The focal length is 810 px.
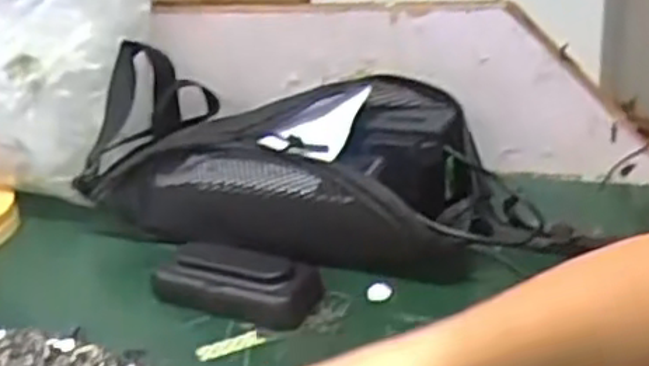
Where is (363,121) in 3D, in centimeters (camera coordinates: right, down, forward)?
(2.7, -4.3, 56.5)

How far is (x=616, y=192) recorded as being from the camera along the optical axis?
1.939ft

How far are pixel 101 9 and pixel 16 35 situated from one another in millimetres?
66

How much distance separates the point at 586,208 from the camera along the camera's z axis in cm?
58.2

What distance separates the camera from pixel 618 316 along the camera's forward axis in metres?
0.322

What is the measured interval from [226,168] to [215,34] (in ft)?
0.524

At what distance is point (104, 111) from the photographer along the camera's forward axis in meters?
0.626

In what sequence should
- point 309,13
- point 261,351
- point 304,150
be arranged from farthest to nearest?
point 309,13 > point 304,150 > point 261,351

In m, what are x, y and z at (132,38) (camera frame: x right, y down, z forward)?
(-0.152, -0.115, 0.643)

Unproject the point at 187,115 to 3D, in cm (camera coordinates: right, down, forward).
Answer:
(-11.2, -5.5, 66.5)

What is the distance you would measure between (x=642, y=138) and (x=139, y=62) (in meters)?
0.385

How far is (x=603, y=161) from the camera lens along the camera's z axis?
60.4 cm

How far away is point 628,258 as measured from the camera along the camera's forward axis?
36.4cm

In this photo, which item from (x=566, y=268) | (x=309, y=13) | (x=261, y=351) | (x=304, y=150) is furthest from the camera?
(x=309, y=13)

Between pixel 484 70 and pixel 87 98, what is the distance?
0.978ft

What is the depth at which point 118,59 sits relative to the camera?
0.639 meters

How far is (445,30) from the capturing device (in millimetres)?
605

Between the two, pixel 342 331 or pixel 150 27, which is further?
pixel 150 27

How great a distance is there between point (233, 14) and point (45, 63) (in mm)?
154

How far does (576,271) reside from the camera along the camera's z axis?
0.360 metres

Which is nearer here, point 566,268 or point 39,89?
point 566,268

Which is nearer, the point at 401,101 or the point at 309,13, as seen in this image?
the point at 401,101

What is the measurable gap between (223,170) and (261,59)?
154 mm
